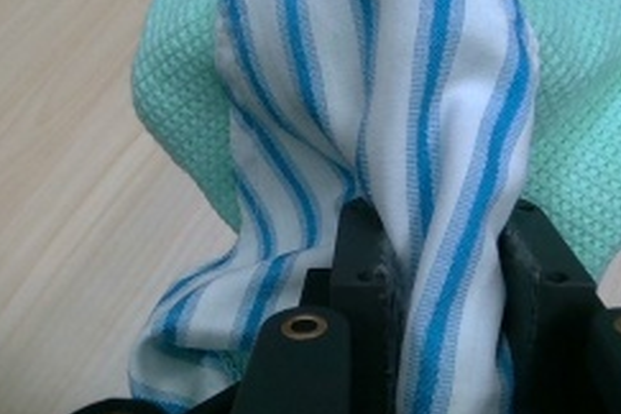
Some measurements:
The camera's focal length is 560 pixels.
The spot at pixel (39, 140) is 0.00 meters above the tabletop.
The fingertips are 0.16 meters off the tabletop.
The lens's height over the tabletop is 0.27 meters.
